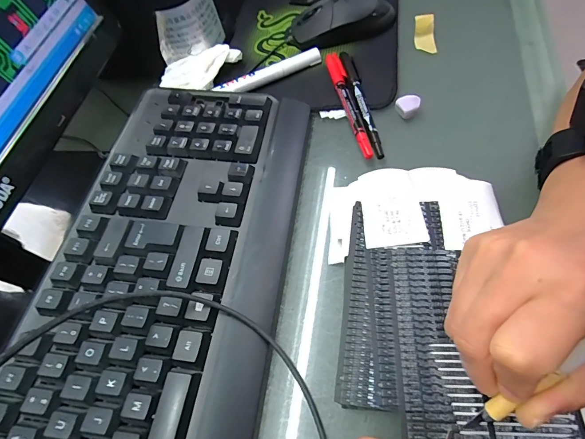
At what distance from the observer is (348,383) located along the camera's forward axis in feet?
0.663

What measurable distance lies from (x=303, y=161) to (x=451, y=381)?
20.4 cm

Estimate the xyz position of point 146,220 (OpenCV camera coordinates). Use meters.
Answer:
(-0.108, 0.000, 0.270)

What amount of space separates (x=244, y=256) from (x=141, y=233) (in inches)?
3.03

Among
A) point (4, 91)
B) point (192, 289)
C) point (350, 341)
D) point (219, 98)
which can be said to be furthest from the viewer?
point (219, 98)

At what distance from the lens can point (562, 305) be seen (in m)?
0.136

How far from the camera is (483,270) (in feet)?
0.568

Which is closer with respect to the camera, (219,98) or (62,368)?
(62,368)

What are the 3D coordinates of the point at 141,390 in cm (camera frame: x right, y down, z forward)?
(-8.7, 9.9, 21.2)

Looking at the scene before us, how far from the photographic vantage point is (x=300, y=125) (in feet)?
1.089

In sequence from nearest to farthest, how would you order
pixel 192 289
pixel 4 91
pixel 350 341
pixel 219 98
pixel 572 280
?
pixel 572 280, pixel 350 341, pixel 192 289, pixel 4 91, pixel 219 98

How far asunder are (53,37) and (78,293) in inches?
8.23

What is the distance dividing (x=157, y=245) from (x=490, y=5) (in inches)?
17.06

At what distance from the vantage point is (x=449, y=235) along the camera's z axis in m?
0.235

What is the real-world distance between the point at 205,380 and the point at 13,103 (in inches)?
9.52

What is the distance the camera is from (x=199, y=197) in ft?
0.925

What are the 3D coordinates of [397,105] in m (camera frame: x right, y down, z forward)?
(0.097, -0.105, 0.324)

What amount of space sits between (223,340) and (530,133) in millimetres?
292

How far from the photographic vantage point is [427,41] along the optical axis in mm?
371

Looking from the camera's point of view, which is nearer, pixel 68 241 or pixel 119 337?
pixel 119 337

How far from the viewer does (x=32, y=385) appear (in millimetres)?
219

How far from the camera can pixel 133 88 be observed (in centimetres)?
42.9

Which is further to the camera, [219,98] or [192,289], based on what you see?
[219,98]
